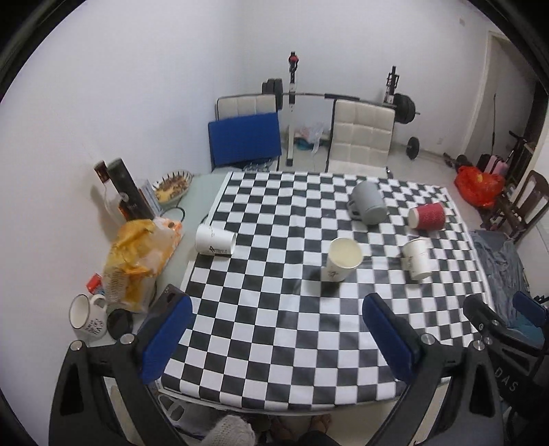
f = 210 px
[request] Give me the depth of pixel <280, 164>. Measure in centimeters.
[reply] Estimated at 198.6 centimeters.
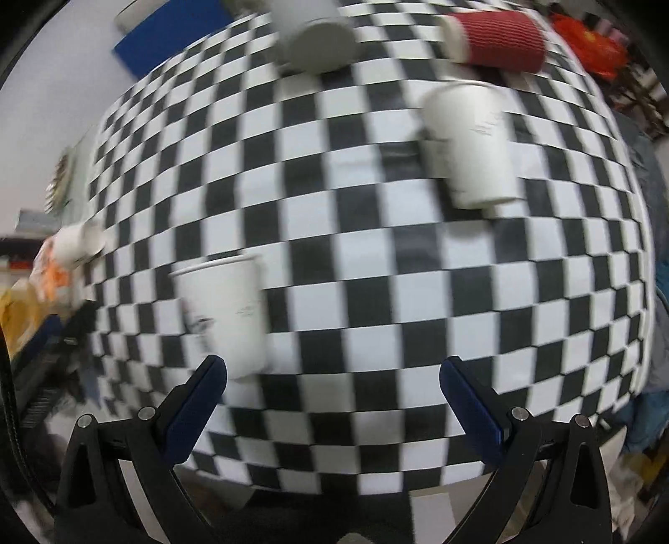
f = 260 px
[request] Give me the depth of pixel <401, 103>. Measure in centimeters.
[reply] Estimated at 15.2 centimeters.
